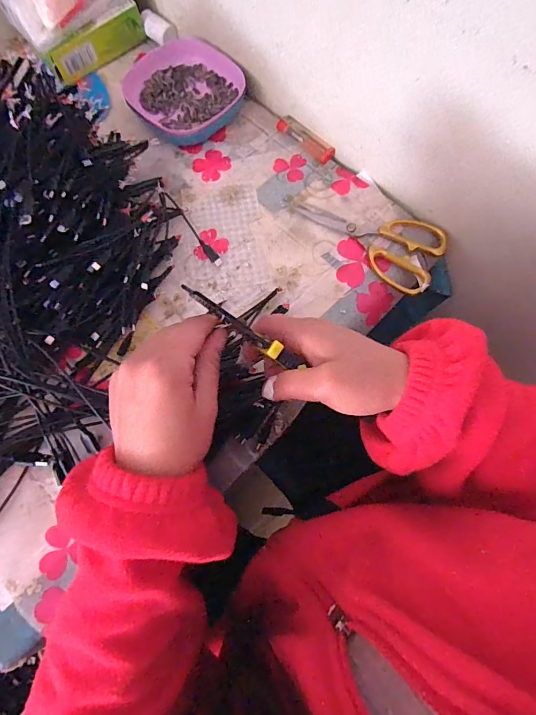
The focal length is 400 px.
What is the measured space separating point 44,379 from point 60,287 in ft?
0.314

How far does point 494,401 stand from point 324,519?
0.614 feet

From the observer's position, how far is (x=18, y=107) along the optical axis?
1.292ft

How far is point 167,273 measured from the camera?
0.454 meters

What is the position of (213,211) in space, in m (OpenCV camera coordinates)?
(-0.067, -0.180, 0.491)

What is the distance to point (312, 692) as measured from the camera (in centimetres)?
21.6

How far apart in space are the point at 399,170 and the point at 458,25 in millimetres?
150

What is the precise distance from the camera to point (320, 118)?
0.490 m

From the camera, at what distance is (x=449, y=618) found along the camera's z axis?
0.206 meters

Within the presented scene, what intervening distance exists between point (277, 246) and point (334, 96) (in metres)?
0.177

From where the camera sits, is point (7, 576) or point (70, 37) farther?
point (70, 37)

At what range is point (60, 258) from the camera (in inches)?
15.96

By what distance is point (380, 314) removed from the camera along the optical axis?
0.461 metres

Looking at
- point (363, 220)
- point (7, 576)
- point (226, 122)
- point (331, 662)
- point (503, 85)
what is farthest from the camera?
point (226, 122)

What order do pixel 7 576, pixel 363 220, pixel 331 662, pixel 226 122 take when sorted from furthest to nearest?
pixel 226 122 > pixel 363 220 > pixel 7 576 > pixel 331 662

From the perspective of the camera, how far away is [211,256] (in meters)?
0.467

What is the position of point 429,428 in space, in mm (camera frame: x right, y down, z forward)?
(105, 47, 260)

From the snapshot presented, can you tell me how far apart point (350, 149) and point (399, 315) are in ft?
0.730

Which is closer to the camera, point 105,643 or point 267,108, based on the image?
point 105,643

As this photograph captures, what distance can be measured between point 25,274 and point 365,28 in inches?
15.59

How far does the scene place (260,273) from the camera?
463 mm

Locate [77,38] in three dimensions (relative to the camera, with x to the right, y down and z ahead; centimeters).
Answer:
(-24.7, -41.4, 51.7)
